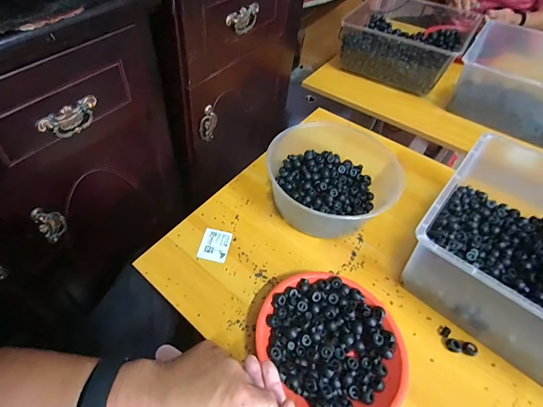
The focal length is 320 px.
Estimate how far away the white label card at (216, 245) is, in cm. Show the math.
Edge pixels: (219, 230), (209, 260)
Real size ≈ 5.8 cm
Apparent size = sqrt((219 - 209)^2 + (260 - 230)^2) = 32 px
Distance = focal length * real size / apparent size = 320 * 5.8 / 32 = 58.0 cm
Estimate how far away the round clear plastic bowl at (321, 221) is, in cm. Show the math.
Edge pixels: (268, 177), (404, 177)
Real size ≈ 26.4 cm
Apparent size = 404 - 268 = 136 px
Distance = focal length * real size / apparent size = 320 * 26.4 / 136 = 62.1 cm
